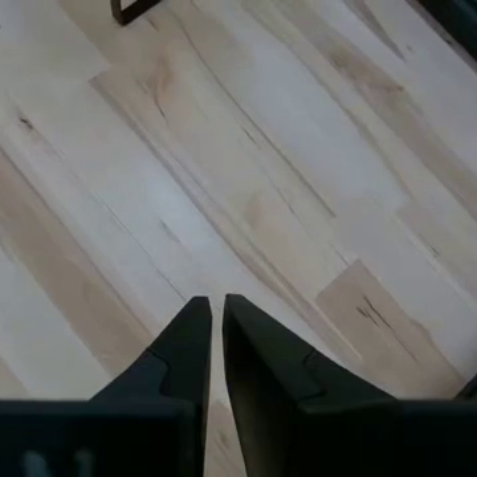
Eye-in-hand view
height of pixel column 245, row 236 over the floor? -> Roughly 0.0 cm
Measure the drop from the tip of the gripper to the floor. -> Roughly 16.9 cm
